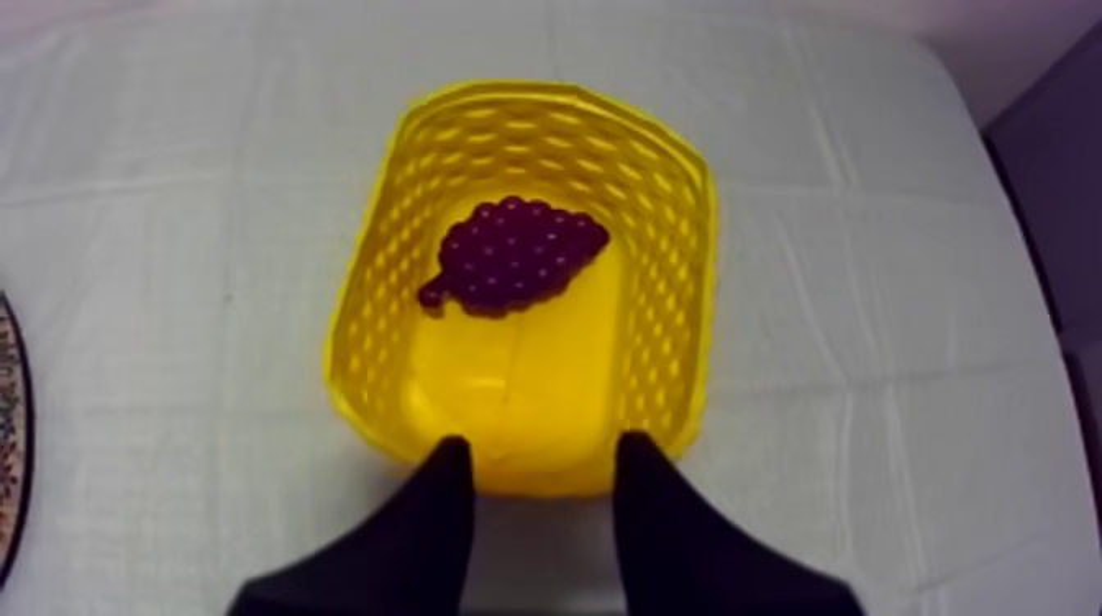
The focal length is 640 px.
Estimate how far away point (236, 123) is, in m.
0.40
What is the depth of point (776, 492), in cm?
38.5
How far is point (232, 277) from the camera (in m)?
0.36
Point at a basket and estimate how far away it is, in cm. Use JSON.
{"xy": [576, 371], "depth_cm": 38.5}
